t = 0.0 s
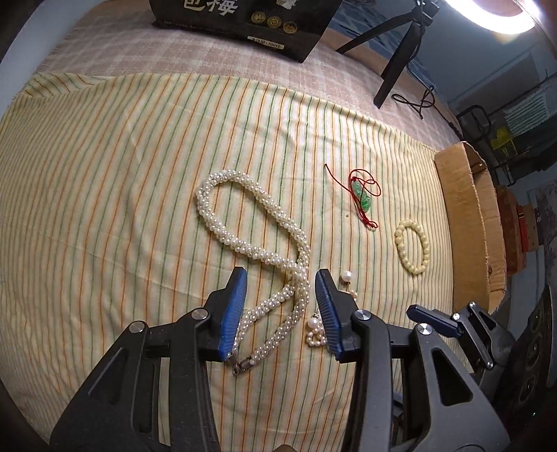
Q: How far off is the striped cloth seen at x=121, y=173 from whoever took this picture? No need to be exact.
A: Around 12cm.
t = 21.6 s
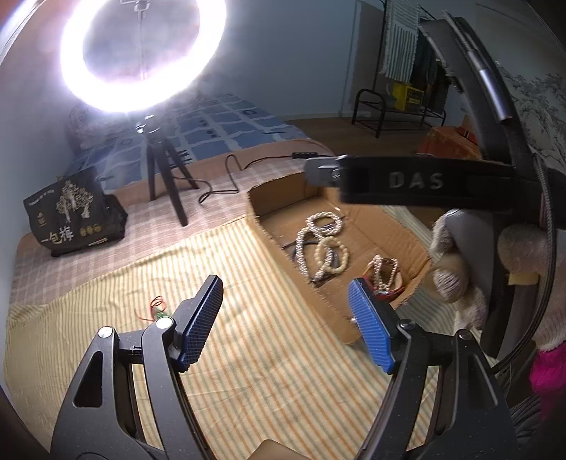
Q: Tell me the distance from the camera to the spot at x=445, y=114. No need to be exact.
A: 202cm or so.
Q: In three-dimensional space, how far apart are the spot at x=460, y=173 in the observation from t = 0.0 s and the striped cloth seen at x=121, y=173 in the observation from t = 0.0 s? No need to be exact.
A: Looks like 39cm.
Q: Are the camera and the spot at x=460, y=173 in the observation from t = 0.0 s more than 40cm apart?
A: No
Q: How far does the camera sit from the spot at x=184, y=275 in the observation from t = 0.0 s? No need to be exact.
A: 12cm, roughly.
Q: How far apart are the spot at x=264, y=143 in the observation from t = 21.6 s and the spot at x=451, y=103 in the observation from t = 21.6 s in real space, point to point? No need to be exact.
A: Roughly 317cm.
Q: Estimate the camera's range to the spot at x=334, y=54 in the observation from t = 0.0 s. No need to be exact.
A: 26cm from the camera.
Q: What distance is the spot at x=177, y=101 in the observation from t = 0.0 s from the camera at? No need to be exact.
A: Roughly 15cm.
